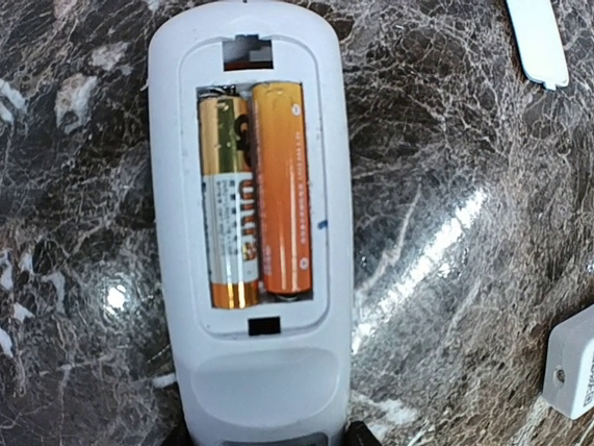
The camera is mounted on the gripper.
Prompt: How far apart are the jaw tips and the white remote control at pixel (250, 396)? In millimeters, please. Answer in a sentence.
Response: The straight-line distance between the gripper tips and the white remote control at pixel (250, 396) is 30 millimeters.

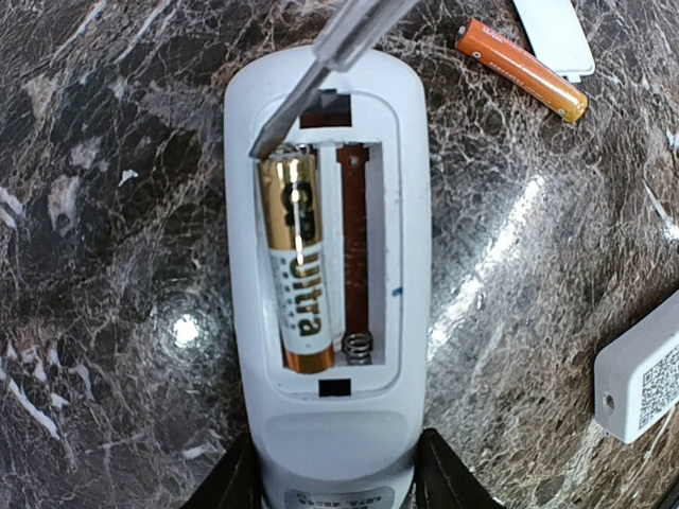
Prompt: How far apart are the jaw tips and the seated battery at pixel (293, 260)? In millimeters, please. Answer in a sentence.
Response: The straight-line distance between the gripper tips and the seated battery at pixel (293, 260) is 61 millimeters.

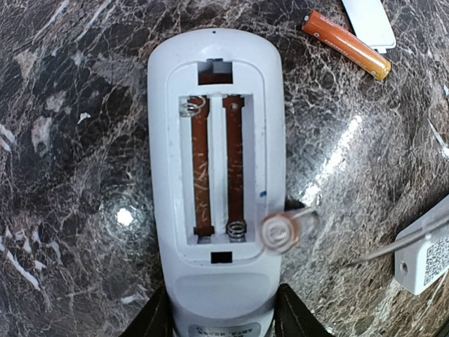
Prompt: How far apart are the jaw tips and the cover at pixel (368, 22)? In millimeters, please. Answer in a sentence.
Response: The straight-line distance between the gripper tips and the cover at pixel (368, 22) is 141 millimeters.

